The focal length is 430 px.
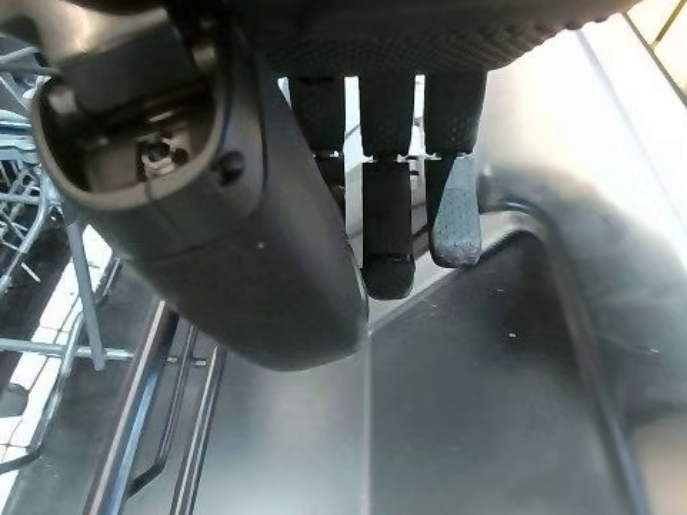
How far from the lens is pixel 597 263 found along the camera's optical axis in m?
0.133

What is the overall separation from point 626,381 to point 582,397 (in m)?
0.012

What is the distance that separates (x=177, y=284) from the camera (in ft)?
0.199

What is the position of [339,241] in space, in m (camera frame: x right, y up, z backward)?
(-0.001, 0.003, -0.078)

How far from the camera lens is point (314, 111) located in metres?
0.110

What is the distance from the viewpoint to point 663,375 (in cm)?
10.9

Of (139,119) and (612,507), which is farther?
(612,507)

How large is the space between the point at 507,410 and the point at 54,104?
13.4 cm

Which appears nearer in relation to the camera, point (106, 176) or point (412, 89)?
point (106, 176)

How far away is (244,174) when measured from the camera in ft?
0.167

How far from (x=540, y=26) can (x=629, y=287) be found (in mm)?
94

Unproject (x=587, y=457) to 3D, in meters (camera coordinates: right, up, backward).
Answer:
(0.062, -0.051, -0.114)

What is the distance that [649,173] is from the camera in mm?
134

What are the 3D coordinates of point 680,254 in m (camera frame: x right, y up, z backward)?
(0.091, 0.001, -0.119)

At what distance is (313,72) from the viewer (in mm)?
70

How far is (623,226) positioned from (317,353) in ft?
0.347

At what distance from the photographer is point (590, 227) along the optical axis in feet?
0.457

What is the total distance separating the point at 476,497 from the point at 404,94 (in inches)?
4.50

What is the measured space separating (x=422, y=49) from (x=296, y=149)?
0.080 ft

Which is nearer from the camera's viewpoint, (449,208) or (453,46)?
(453,46)

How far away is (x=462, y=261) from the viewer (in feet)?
0.381
